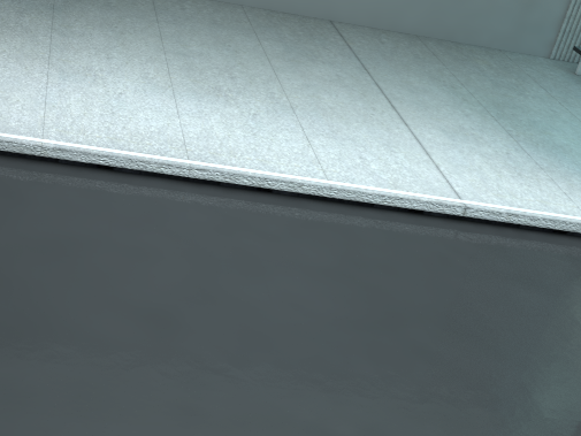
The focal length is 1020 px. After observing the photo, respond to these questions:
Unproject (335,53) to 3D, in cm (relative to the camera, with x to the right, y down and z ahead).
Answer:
(19, -72, 452)

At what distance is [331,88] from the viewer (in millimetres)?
4067

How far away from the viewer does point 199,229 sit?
282cm

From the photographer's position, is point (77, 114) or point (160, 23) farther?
point (160, 23)

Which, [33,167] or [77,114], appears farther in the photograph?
[77,114]

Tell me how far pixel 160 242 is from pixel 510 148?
5.55 ft

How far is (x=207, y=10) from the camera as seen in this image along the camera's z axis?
15.3 ft

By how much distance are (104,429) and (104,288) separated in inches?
21.0

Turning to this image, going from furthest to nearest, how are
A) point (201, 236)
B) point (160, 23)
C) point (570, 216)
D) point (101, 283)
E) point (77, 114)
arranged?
point (160, 23)
point (570, 216)
point (77, 114)
point (201, 236)
point (101, 283)

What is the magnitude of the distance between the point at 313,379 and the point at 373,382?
15cm

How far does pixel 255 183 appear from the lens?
10.2ft

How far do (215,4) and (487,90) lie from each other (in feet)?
4.31

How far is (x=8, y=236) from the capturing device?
2.53 m

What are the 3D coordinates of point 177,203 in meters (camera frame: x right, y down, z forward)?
(-0.33, -0.04, 2.94)

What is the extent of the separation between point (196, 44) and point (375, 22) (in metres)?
1.23

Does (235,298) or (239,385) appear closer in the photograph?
(239,385)

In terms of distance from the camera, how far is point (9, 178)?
2.82 metres

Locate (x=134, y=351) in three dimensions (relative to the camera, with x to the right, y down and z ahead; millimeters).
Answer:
(-344, 294, 2220)

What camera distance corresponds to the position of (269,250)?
282 cm

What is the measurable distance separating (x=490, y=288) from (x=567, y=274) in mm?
341

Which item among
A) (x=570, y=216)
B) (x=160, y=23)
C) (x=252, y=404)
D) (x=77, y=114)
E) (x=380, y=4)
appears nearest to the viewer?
(x=252, y=404)

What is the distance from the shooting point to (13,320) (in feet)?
7.24

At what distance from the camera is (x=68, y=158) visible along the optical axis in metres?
2.96
